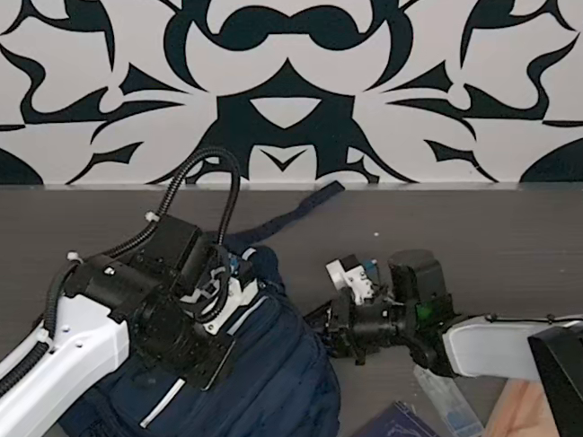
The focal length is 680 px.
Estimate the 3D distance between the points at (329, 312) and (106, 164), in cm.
56.0
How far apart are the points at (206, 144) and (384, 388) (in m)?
0.522
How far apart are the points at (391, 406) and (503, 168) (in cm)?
55.3
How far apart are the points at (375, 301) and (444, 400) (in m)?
0.177
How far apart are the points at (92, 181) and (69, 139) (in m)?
0.097
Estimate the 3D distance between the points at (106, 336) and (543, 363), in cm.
36.6
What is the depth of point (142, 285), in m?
0.575
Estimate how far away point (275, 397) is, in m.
0.805
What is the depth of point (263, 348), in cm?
82.5
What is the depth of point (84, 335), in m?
0.535
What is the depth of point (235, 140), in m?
1.201
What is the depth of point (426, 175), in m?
1.279
